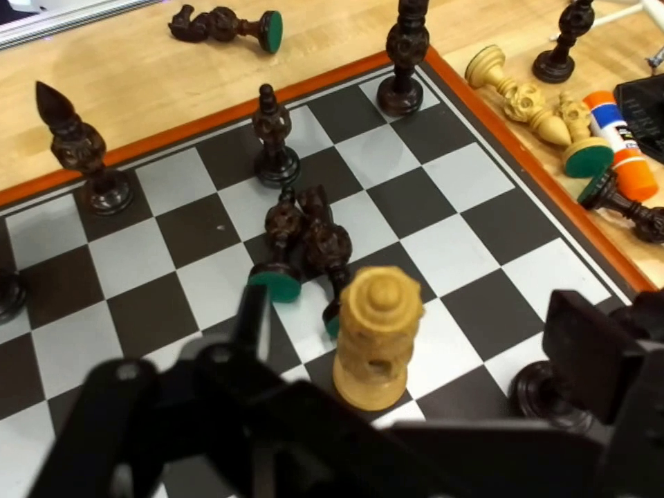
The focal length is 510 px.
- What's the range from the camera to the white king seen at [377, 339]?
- I'd estimate 17.0 cm.
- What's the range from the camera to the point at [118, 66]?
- I'd estimate 38.4 cm.
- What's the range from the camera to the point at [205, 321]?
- I'd estimate 26.3 cm.
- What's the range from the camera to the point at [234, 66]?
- I'd estimate 38.4 cm.
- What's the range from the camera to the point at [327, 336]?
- I'd estimate 25.8 cm.
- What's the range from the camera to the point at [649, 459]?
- I'd estimate 7.9 cm.
